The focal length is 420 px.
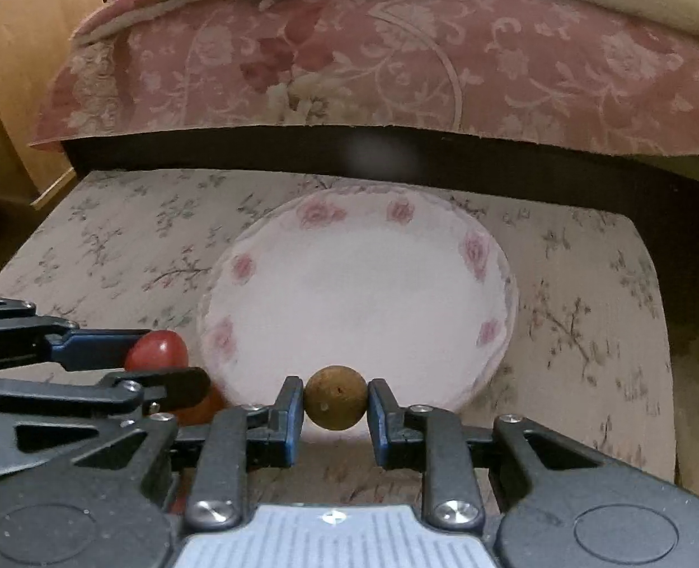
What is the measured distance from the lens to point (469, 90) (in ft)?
0.875

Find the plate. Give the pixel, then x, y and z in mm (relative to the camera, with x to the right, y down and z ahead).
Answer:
[357, 295], at (5, 7, 265)

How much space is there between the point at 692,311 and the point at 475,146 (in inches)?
11.12

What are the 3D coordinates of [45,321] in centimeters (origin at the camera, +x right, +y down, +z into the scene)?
(-13.2, 1.6, 14.7)

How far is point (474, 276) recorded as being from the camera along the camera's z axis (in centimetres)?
24.7

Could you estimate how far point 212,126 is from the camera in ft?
1.143

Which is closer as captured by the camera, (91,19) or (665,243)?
(665,243)

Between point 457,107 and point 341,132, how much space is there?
0.316 feet

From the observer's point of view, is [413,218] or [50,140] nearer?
[413,218]

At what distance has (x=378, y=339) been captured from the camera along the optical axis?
0.243m

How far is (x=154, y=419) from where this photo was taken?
0.087 meters

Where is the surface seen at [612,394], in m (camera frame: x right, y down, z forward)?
(0.153, 0.063, 0.201)

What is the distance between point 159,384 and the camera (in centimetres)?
14.5

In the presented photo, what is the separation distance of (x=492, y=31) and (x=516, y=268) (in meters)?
0.168

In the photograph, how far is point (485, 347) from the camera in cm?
20.7

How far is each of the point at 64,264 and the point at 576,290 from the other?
1.413 ft

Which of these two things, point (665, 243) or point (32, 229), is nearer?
point (665, 243)

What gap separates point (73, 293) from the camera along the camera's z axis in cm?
30.5

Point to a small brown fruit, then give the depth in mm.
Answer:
(335,398), 137 mm
